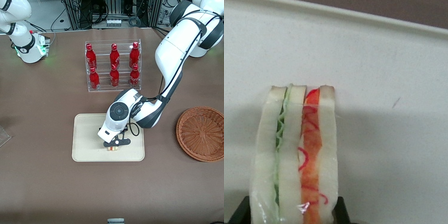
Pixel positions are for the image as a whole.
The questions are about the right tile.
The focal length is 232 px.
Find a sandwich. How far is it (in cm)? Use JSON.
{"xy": [296, 165], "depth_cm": 13.4}
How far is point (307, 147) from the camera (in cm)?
14.0
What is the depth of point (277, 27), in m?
0.16
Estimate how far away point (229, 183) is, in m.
0.18
